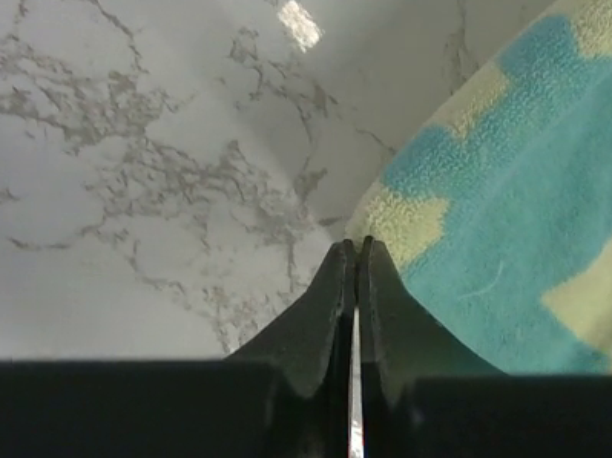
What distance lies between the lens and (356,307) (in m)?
0.11

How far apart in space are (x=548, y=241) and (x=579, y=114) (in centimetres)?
5.7

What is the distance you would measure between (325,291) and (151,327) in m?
0.12

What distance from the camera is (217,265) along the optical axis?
21.9cm

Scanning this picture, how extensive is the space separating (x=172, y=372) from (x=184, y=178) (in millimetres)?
173

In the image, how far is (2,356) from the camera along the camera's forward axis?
0.669 ft

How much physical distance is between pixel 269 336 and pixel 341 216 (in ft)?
0.46

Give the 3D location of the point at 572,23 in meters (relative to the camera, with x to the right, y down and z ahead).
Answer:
(0.068, -0.052, 0.144)

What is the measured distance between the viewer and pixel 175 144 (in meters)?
0.20

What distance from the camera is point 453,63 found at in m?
0.22

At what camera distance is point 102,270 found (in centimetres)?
20.6

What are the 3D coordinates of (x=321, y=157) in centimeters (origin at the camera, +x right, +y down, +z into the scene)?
(0.6, -2.6, 21.9)

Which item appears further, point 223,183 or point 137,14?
point 223,183

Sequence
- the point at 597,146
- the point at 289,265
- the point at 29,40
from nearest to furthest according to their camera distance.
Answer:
the point at 29,40, the point at 289,265, the point at 597,146

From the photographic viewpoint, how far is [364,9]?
0.21 meters

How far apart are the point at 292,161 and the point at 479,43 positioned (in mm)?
88

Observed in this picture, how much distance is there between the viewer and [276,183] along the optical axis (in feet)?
0.71

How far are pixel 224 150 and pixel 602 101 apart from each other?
0.16 m

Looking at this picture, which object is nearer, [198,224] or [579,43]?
[579,43]

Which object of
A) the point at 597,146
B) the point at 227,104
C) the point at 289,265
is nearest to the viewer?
the point at 227,104

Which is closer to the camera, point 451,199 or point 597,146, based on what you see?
point 451,199

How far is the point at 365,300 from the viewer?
106mm

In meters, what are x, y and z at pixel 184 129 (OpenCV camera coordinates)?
(-0.040, -0.033, 0.200)
